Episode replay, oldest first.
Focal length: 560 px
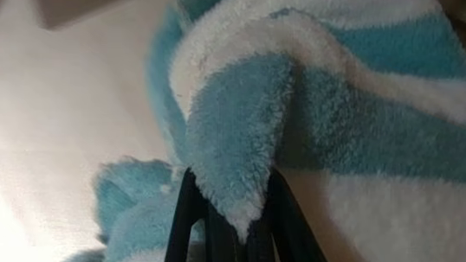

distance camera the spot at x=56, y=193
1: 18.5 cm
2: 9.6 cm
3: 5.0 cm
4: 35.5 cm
4
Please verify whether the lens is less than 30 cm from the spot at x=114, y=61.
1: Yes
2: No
2
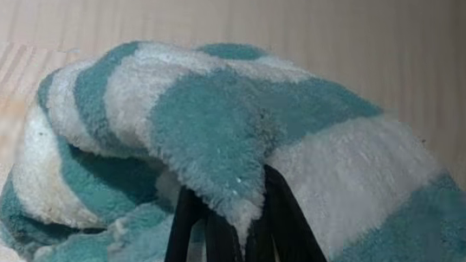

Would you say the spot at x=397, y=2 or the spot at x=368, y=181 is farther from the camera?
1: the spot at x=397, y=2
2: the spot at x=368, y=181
1
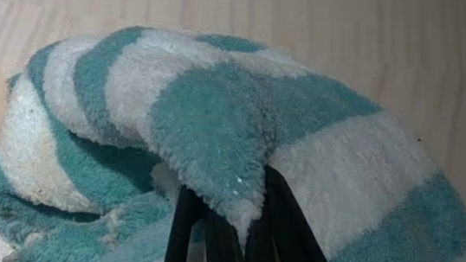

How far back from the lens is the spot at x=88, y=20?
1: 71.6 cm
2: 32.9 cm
2
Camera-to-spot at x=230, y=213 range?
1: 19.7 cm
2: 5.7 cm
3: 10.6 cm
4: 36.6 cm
3
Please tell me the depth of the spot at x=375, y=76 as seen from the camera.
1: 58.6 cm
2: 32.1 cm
2
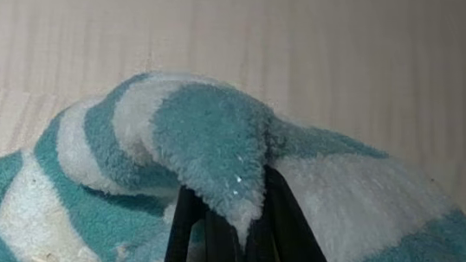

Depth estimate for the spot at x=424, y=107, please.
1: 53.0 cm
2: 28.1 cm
2
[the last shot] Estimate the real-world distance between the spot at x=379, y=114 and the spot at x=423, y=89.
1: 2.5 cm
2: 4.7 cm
1
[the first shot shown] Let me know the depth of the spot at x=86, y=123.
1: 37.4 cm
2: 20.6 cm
1
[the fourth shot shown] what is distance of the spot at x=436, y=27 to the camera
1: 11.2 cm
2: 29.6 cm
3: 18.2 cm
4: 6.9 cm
2
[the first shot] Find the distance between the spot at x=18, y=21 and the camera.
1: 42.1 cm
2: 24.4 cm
1
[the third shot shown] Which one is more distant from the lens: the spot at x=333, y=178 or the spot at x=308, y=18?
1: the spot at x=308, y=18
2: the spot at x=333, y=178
1
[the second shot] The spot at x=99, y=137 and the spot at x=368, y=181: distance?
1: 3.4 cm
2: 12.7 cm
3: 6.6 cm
3
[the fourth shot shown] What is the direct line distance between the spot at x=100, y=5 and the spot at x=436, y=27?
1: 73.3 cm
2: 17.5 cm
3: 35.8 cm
2
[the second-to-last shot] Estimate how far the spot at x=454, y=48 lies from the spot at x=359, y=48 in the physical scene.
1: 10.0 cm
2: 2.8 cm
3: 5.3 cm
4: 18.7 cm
3
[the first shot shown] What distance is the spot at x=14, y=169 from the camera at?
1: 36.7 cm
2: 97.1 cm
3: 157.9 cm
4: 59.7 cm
1
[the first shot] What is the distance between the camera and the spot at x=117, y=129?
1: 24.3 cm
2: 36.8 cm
2
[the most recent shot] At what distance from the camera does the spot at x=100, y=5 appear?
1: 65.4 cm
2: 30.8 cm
2
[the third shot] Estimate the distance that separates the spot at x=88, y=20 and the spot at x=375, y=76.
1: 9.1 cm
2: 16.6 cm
2
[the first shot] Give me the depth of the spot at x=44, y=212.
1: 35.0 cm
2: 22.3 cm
1
